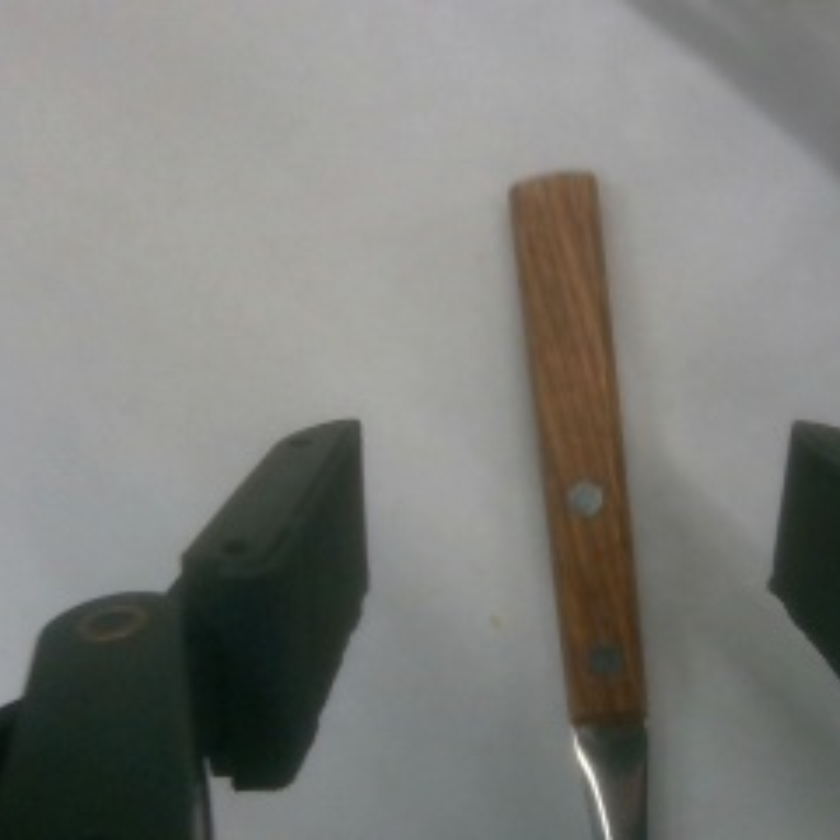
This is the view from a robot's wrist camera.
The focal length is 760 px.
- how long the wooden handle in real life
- 3.8 inches
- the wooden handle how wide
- 0.5 inches
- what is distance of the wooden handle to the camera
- 5.6 inches
